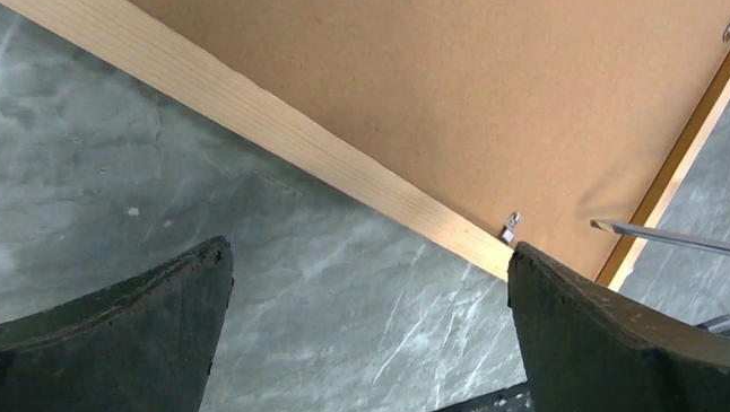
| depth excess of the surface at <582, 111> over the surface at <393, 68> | 6.3cm |
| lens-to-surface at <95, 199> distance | 14.3cm |
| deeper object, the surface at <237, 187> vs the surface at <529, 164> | the surface at <529, 164> |
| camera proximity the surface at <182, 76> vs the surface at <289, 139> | the surface at <182, 76> |
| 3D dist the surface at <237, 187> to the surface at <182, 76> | 4.8cm |
